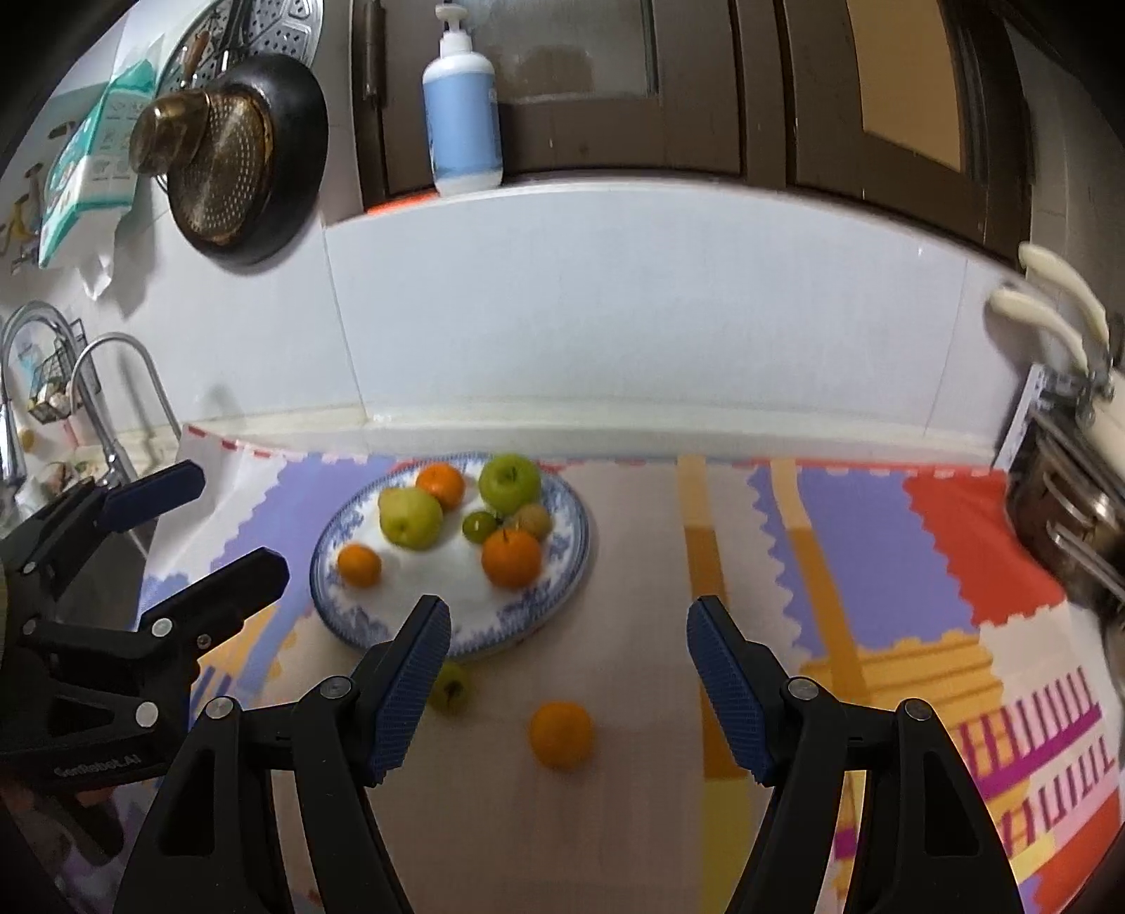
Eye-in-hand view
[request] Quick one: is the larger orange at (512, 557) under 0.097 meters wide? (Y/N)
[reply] Y
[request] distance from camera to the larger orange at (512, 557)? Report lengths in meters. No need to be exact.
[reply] 0.27
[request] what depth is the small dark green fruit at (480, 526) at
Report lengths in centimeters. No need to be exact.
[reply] 31
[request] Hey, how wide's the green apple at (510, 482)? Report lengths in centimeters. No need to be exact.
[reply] 5
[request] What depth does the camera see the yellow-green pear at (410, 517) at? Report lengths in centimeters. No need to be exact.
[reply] 30
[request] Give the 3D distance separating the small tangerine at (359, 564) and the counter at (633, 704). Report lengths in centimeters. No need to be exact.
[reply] 21
